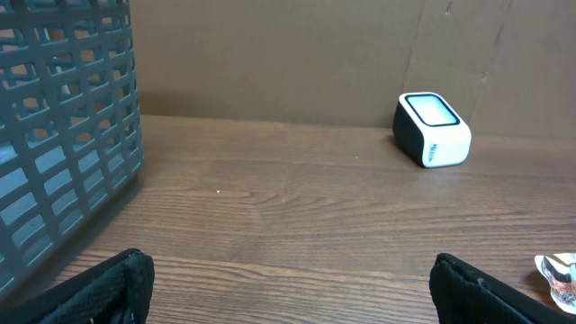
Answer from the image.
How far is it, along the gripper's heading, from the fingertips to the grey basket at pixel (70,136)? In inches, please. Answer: 6.5 inches
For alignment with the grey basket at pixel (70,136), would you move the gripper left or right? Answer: left
